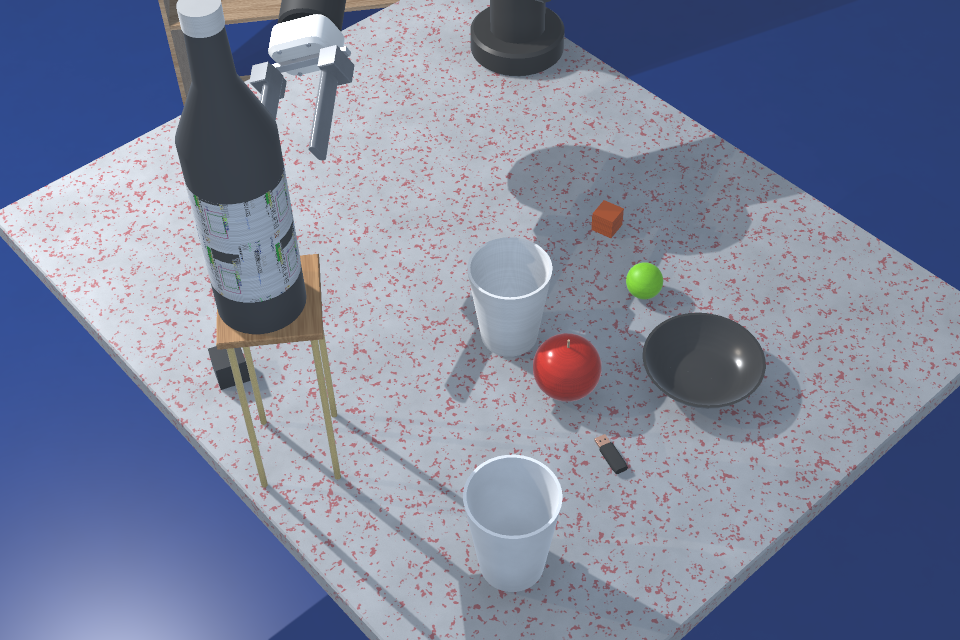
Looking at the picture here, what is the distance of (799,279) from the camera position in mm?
1406

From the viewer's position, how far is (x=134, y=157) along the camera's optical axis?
155.0cm

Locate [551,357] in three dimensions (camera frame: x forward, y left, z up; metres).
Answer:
(1.262, -0.070, -0.037)

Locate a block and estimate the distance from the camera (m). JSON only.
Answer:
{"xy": [224, 367], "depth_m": 1.295}

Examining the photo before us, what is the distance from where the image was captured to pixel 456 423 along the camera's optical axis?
128.4cm

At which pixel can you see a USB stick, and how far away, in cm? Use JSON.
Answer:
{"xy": [611, 454], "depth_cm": 124.7}

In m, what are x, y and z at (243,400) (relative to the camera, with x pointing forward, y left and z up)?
(1.133, 0.209, -0.071)

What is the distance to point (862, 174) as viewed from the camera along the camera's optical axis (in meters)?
2.440

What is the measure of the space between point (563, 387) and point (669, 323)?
5.83 inches

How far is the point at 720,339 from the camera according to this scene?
133.5cm

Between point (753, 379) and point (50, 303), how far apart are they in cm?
141.0

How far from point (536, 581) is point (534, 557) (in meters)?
0.063

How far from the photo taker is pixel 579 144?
5.101 ft

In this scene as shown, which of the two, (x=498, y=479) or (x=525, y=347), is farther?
(x=525, y=347)

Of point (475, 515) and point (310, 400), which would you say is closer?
point (475, 515)

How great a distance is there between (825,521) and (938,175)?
2.744ft

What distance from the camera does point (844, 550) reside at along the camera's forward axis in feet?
6.263

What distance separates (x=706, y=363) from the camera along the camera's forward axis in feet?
4.348

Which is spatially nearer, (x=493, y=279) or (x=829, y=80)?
(x=493, y=279)
